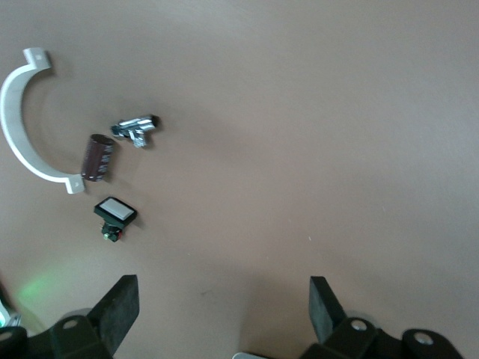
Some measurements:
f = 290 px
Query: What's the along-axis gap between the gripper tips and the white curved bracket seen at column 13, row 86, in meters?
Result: About 0.248 m
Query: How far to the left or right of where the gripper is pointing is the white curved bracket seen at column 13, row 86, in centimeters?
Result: Left 30.4 cm
